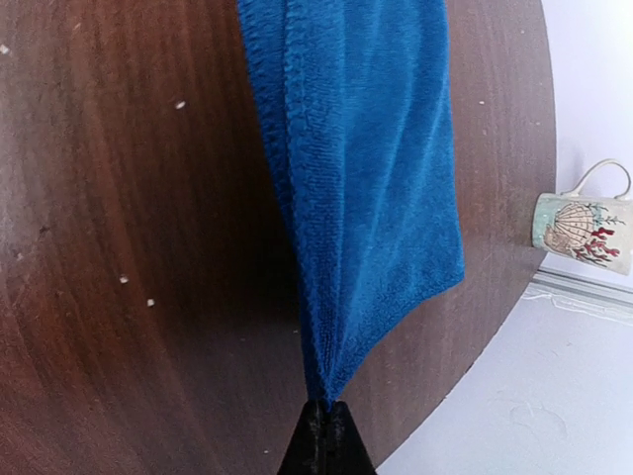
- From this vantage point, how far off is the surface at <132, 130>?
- 8.3 centimeters, roughly.
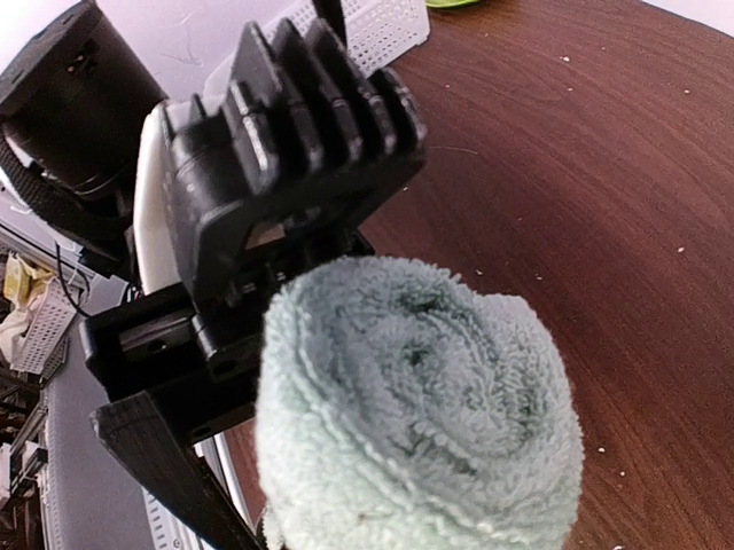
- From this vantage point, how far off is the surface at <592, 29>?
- 34.8 centimeters, roughly.
